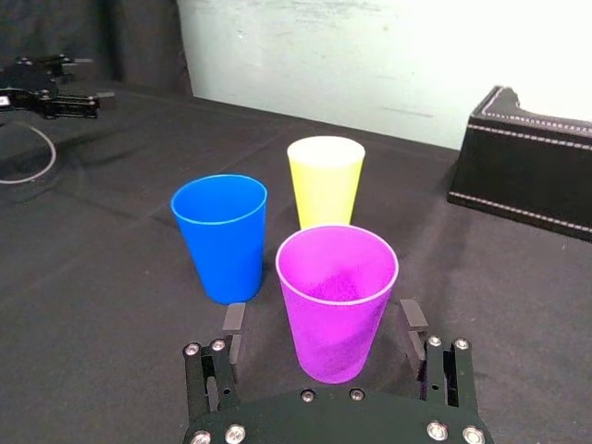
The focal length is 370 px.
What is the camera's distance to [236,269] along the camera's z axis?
0.246m

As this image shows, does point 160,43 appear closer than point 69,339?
No

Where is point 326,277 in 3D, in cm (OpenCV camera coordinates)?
(1.8, 3.3, 23.9)

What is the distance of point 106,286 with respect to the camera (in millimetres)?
289

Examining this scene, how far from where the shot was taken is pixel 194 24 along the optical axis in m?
0.971

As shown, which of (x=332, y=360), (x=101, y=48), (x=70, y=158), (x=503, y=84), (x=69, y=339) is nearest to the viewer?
(x=332, y=360)

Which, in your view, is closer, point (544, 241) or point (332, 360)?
point (332, 360)

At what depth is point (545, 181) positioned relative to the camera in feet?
1.066

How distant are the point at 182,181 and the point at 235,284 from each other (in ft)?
0.716

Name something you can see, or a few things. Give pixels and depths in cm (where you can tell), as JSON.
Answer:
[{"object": "blue cup", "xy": [223, 236], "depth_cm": 22.3}, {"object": "black tissue box", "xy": [532, 177], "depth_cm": 32.9}, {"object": "yellow-green cup", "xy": [326, 180], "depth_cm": 28.4}, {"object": "purple cup", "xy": [338, 296]}]

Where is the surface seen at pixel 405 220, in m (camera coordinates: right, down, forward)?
(0.105, -0.007, 0.362)

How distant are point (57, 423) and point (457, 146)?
2.512 ft

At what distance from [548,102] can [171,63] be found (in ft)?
2.716

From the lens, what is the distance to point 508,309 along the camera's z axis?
0.267 meters

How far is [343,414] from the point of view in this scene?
11.4 centimetres

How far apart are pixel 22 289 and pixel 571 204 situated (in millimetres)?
469

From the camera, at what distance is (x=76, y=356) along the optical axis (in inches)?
9.31

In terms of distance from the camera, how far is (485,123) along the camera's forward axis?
0.329 meters
